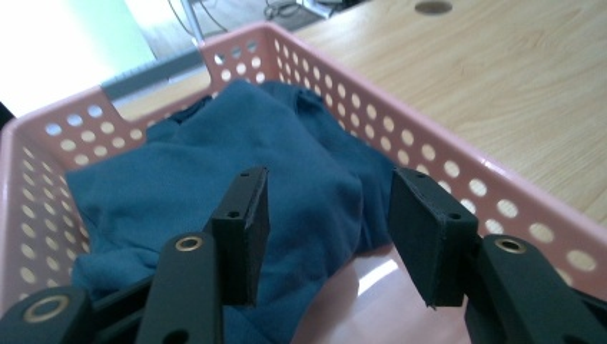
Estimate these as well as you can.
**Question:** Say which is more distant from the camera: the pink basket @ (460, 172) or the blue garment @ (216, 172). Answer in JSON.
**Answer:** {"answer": "blue garment"}

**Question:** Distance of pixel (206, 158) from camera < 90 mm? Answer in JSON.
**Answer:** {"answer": false}

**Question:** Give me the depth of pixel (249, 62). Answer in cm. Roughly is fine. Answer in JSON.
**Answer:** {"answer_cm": 28}

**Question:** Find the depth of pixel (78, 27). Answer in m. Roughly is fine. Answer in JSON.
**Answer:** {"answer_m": 1.30}

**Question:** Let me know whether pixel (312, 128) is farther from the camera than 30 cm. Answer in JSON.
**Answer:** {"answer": false}

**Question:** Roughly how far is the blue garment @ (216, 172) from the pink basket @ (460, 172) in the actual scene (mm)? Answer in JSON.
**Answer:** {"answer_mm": 137}

